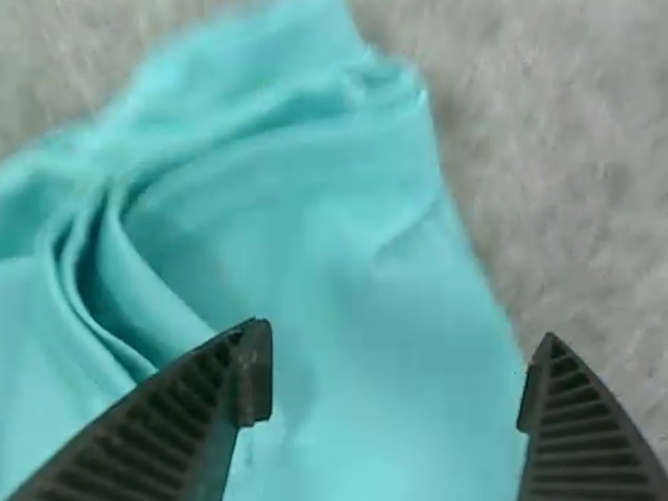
estimated depth of point (x=223, y=300) (mm)	150
closer: point (x=327, y=89) or point (x=362, y=408)	point (x=327, y=89)
d(point (x=3, y=274), point (x=145, y=220)) (mm)	32
depth difference (point (x=547, y=238) farther than point (x=145, y=220)) (mm)	46
point (x=321, y=371) depth (from camera) (mm)	163
